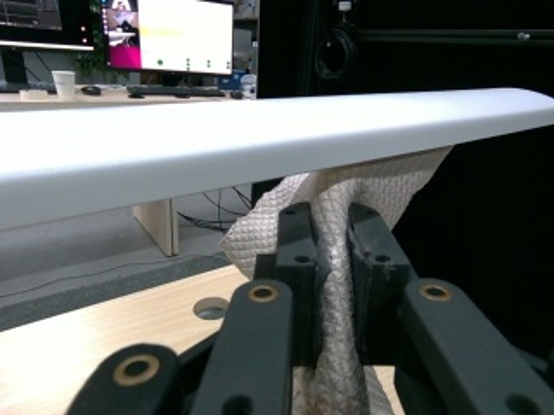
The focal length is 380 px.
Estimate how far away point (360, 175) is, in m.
0.108
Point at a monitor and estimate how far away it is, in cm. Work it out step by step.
Position in the image: (167, 37)
Edges: (104, 38), (232, 38)
Size in pixels = 232 − 104 = 128 px
Actual size ≈ 58.7 cm
Depth = focal length × actual size / size in pixels = 380 × 58.7 / 128 = 174.3 cm
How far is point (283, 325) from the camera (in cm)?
6.1
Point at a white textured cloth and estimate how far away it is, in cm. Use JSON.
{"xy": [378, 184], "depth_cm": 11.7}
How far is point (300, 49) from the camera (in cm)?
142.7
